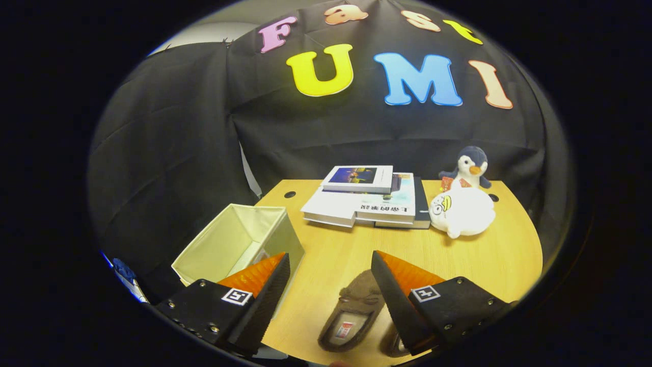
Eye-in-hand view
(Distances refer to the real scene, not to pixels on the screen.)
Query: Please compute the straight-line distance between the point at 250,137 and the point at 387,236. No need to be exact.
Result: approximately 0.96 m
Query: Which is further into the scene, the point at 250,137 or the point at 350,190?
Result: the point at 250,137
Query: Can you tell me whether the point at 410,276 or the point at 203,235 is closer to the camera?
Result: the point at 410,276
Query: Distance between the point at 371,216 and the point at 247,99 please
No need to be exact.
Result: approximately 0.97 m
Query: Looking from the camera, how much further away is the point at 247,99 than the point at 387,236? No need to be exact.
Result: approximately 0.33 m
